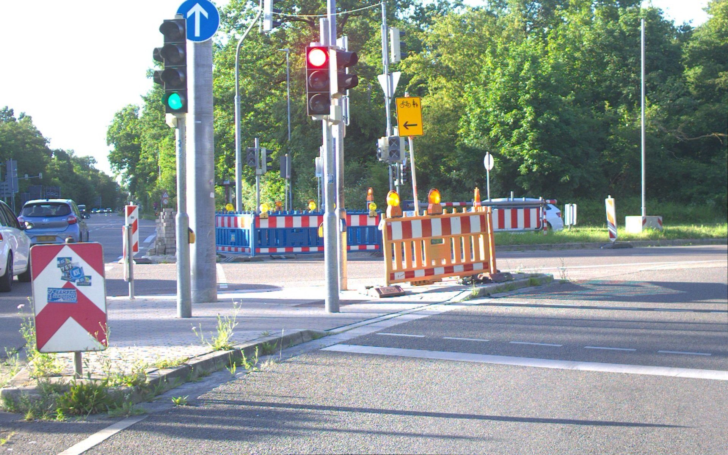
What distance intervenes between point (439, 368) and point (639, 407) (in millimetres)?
2152

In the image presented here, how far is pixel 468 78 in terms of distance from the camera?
70152mm

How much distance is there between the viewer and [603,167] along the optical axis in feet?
211

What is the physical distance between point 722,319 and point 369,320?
425 centimetres

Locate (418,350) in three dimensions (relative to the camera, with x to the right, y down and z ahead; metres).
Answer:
(0.53, 1.18, 12.14)

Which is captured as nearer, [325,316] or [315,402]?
[315,402]

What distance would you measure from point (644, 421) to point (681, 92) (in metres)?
65.8

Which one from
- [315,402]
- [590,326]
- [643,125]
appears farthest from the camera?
[643,125]

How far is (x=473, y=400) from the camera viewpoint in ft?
31.2

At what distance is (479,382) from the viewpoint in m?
10.3

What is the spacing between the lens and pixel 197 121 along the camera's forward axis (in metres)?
15.0

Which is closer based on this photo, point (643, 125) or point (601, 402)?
point (601, 402)

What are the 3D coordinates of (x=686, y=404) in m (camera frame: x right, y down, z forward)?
(2.38, 1.32, 9.53)

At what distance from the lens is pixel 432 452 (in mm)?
7700

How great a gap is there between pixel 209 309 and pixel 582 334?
5.04 metres

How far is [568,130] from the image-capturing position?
6131 centimetres

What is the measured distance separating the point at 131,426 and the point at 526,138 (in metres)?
54.8

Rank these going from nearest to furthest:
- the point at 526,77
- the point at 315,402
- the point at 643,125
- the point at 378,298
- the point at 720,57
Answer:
the point at 315,402 < the point at 378,298 < the point at 526,77 < the point at 643,125 < the point at 720,57

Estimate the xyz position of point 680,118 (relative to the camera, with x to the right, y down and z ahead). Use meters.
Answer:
(19.03, -6.19, 77.43)

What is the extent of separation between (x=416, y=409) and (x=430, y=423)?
20.3 inches

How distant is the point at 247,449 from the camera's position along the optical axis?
7651 mm

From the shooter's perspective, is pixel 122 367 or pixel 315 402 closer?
pixel 315 402

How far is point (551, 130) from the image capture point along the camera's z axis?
202 feet
